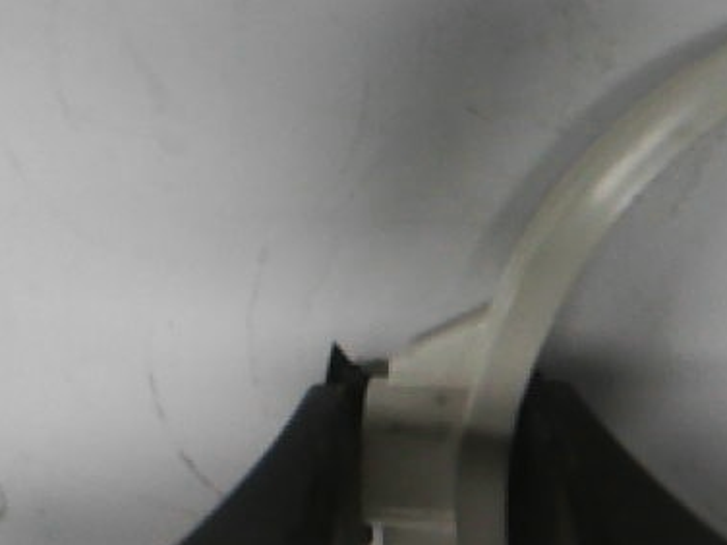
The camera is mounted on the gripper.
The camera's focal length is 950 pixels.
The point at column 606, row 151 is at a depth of 112 mm.
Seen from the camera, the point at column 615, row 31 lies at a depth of 117 mm.
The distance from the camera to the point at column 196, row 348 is 129 mm.
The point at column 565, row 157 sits 120 mm from the camera.
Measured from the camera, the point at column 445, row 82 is 120 mm away.
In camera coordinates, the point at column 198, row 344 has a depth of 129 mm.
